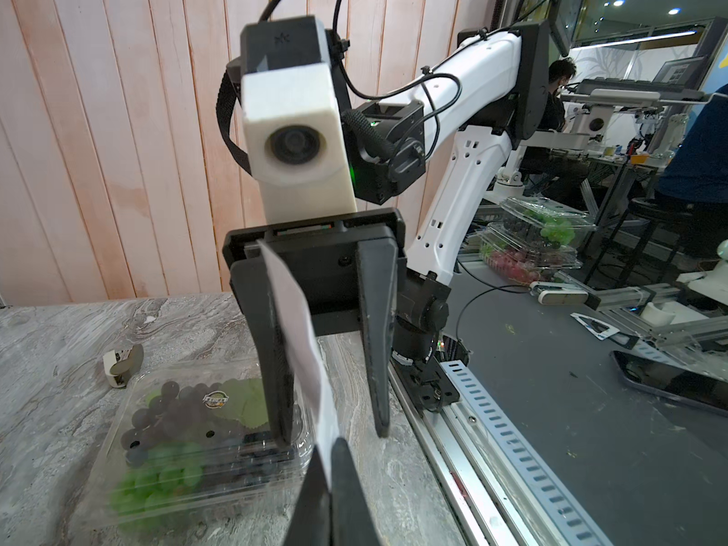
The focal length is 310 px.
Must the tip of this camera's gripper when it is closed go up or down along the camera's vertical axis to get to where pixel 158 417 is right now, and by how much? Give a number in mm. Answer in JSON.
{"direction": "down", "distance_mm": 82}

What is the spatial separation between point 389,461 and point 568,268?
1.976 feet

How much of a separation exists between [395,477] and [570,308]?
54.9 centimetres

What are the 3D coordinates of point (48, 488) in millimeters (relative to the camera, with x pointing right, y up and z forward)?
(-329, -210, 278)

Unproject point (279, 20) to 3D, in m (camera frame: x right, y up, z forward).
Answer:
(-0.029, 0.080, 0.103)

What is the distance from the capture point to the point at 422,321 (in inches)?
17.35

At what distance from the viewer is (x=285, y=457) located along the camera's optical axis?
11.65 inches

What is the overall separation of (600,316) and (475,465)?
0.48m

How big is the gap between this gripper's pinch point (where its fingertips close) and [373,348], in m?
0.04

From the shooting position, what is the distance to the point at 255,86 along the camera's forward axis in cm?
9.6

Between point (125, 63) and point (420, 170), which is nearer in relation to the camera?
point (420, 170)

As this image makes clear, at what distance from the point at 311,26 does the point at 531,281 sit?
74.9 cm

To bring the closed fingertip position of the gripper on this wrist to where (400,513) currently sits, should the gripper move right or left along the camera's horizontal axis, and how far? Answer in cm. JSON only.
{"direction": "right", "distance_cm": 4.6}

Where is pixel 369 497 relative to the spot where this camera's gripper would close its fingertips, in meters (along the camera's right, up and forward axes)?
(0.015, -0.170, 0.227)

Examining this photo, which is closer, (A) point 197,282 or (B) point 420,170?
(B) point 420,170

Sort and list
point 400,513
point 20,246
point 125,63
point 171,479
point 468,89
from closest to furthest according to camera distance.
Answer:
point 171,479 < point 400,513 < point 468,89 < point 125,63 < point 20,246

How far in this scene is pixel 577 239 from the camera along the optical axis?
72.2cm

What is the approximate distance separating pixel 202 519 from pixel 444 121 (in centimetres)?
44.1

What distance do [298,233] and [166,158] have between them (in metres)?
0.55

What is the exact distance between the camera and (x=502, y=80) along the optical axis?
14.78 inches

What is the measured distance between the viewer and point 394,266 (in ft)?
0.49

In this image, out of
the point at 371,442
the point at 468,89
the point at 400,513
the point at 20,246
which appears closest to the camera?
the point at 400,513

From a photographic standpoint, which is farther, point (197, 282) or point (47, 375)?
point (197, 282)

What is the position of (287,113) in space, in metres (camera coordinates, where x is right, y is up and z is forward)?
(-0.025, 0.047, 0.097)

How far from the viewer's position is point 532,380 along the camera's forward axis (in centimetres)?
50.1

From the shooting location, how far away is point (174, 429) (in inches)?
10.87

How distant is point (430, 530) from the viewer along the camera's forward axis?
0.31m
